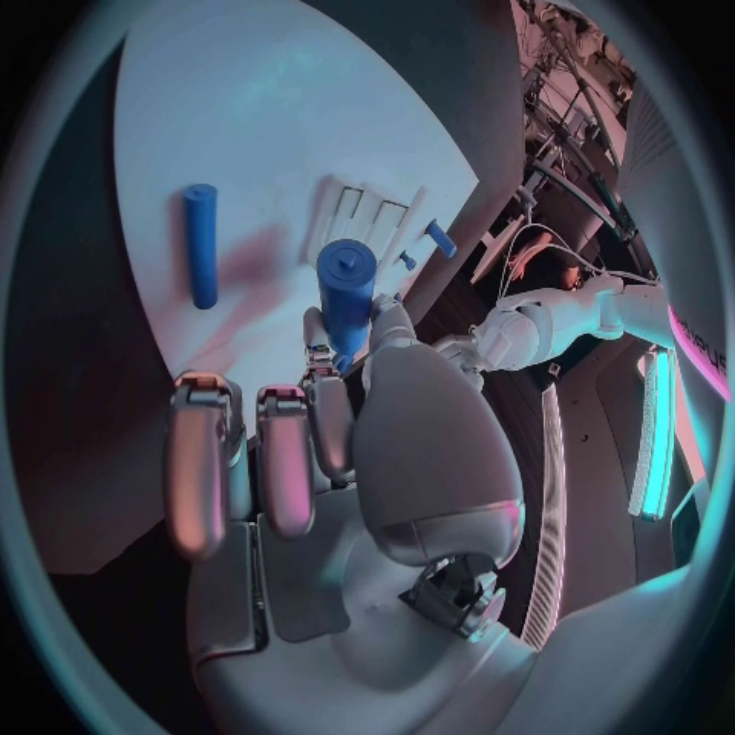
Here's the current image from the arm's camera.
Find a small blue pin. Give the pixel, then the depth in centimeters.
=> (441,238), 23 cm
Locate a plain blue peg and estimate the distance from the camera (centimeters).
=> (199,244), 7 cm
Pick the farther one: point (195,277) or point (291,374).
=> The more distant is point (291,374).
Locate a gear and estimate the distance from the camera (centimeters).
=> I can't spot any gear.
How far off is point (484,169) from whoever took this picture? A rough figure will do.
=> Maybe 24 cm.
